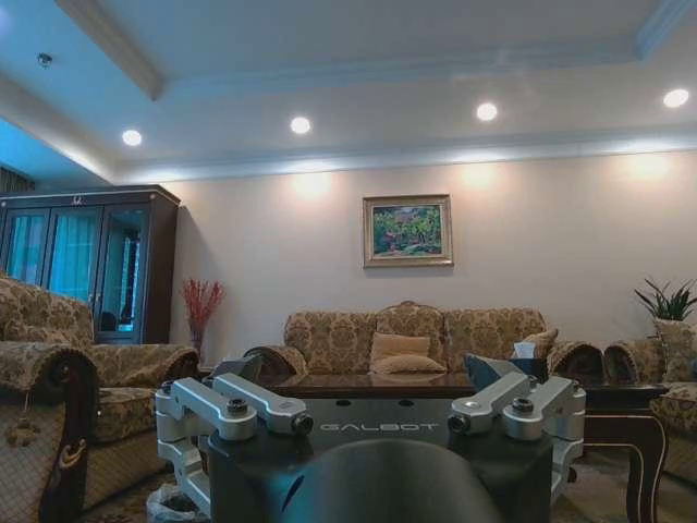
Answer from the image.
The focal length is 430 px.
distance from camera to the point at column 26, row 20, in metres? Number only.
=> 2.52
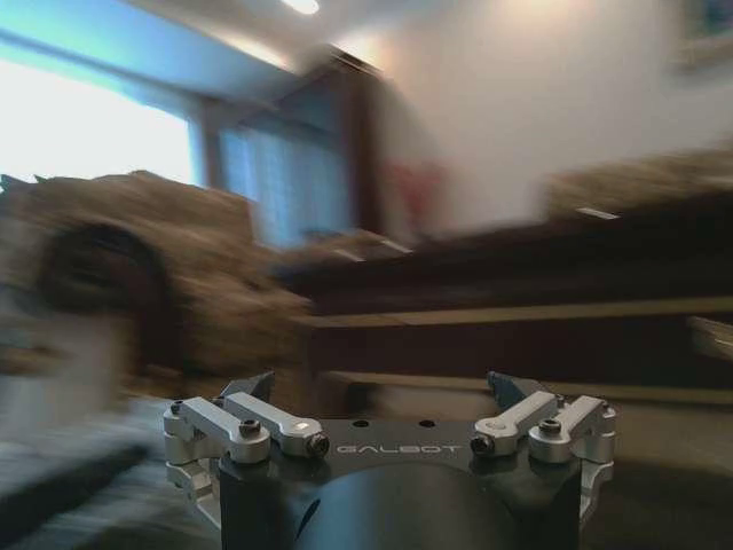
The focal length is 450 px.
distance from camera to the point at column 491, row 33, in metres? Number only.
=> 2.65
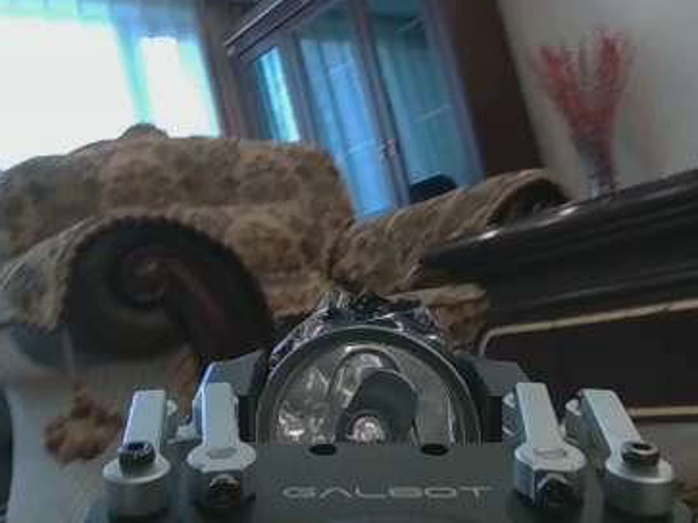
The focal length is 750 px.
distance from camera to the point at column 158, row 356, in metres? Number only.
=> 1.12
